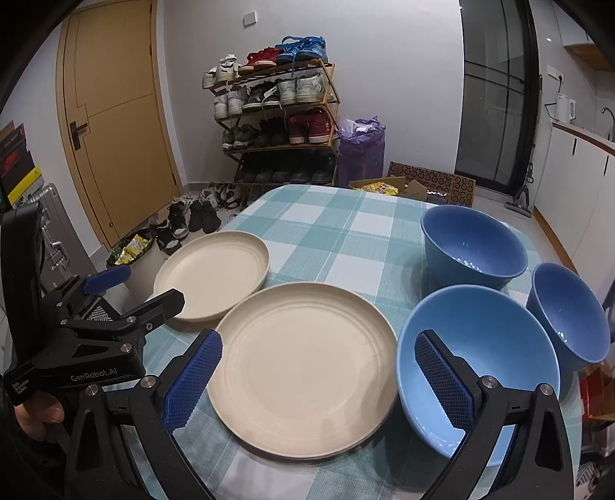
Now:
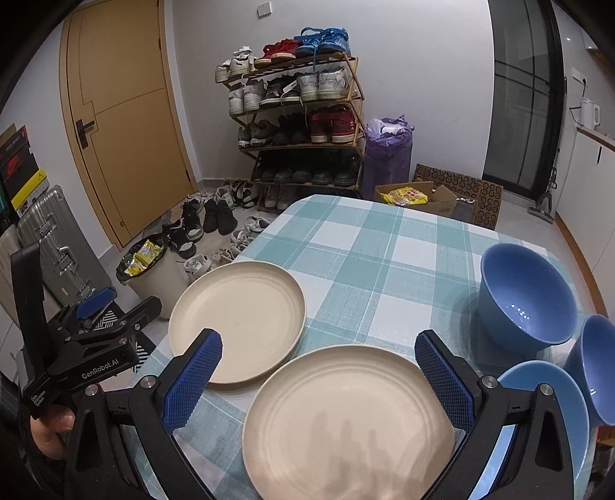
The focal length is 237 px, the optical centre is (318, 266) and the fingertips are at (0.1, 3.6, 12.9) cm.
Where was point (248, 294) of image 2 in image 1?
[222, 258]
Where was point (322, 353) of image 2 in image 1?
[281, 290]
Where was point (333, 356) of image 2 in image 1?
[292, 294]
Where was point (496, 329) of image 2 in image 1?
[446, 276]
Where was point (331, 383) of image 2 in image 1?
[289, 317]
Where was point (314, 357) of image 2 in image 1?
[274, 294]
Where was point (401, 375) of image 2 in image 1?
[352, 311]
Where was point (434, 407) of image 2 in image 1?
[384, 340]
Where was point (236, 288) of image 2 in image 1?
[212, 254]
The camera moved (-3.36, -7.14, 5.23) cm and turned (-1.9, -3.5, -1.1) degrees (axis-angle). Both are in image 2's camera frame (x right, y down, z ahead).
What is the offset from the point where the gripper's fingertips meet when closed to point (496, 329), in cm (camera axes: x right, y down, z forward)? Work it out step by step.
Same point in image 1: (446, 276)
Lens distortion: too large to triangulate
Depth by eye ≈ 20.5 cm
Right of the camera ≈ 20.2 cm
Down from the camera ≈ 7.1 cm
From the fingertips = (right, down, depth) − fingertips = (20.2, 7.1, 20.5) − (0.1, 3.6, 12.9) = (20.1, 3.5, 7.6) cm
Between the fingers? no
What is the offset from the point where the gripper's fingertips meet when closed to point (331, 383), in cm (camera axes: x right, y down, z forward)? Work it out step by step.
Same point in image 1: (289, 317)
Lens distortion: too large to triangulate
Depth by eye ≈ 22.9 cm
Right of the camera ≈ 1.3 cm
Down from the camera ≈ 12.4 cm
From the fingertips = (right, down, depth) − fingertips = (1.3, 12.4, 22.9) − (0.1, 3.6, 12.9) = (1.2, 8.8, 10.0) cm
Between the fingers? no
